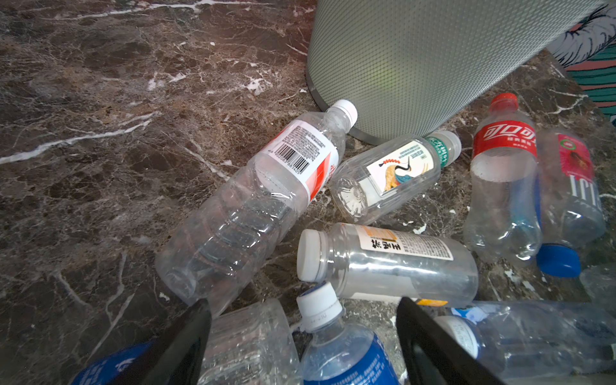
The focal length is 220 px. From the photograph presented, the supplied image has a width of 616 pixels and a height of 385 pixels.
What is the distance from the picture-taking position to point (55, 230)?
179 mm

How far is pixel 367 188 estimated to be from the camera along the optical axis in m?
0.193

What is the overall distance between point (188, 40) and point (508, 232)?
42.5cm

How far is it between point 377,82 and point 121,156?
264 millimetres

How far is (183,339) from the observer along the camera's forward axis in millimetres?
74

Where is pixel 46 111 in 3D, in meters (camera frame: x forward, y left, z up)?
(0.214, 0.255, 0.069)

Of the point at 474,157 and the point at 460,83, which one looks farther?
the point at 474,157

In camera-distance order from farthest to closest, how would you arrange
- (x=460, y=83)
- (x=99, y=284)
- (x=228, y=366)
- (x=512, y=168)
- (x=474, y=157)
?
1. (x=474, y=157)
2. (x=512, y=168)
3. (x=460, y=83)
4. (x=99, y=284)
5. (x=228, y=366)

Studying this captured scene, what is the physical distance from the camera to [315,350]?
0.151 meters

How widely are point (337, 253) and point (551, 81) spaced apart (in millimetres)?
629

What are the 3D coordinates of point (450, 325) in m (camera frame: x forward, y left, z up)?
(0.180, -0.124, -0.109)

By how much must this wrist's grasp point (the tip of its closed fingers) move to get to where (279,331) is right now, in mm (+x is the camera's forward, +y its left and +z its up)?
(43, 13, -36)

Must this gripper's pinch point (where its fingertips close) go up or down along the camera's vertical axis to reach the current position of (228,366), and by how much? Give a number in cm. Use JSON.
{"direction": "down", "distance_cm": 4.6}

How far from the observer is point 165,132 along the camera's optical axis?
0.763ft

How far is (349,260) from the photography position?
166 mm

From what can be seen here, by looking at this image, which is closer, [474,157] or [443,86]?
[443,86]

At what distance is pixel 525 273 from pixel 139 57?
529mm

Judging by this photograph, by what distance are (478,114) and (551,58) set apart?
0.346 metres

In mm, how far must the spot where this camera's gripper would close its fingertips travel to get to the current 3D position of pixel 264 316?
65

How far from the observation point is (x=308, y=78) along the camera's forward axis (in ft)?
0.973

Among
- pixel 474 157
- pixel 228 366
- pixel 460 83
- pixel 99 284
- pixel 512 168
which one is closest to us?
pixel 228 366

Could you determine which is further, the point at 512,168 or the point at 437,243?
the point at 512,168

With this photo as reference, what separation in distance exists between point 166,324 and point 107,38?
31.4 cm

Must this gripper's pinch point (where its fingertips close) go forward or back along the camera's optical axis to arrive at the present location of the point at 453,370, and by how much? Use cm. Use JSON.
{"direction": "back", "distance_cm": 3.2}

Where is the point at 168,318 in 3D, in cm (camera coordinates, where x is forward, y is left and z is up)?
(17.3, 10.6, -9.9)

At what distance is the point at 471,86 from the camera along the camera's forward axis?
206 mm

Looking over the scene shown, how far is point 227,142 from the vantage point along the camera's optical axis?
0.244m
